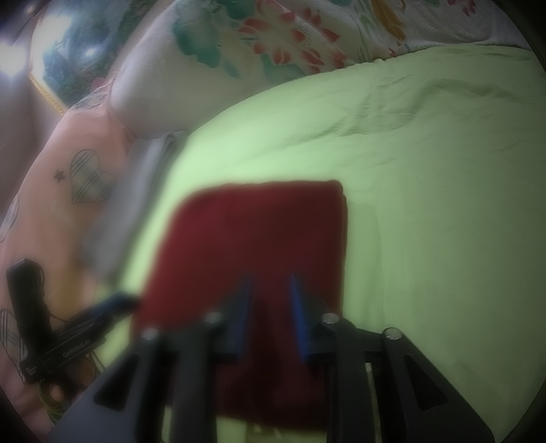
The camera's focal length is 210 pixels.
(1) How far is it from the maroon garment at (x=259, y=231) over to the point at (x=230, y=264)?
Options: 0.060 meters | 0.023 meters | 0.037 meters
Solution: 0.037 meters
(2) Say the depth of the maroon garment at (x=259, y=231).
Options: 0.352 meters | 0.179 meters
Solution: 0.179 meters
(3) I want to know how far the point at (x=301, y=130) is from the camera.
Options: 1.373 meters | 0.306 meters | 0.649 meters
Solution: 0.306 meters
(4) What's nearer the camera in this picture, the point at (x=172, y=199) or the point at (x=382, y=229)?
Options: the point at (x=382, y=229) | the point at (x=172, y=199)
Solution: the point at (x=382, y=229)
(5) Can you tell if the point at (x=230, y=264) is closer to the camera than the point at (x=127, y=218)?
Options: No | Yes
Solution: Yes
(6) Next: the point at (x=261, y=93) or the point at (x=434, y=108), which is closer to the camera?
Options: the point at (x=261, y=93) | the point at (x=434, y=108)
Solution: the point at (x=434, y=108)
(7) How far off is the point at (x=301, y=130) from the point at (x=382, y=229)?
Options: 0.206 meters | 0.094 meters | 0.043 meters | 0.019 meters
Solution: 0.206 meters
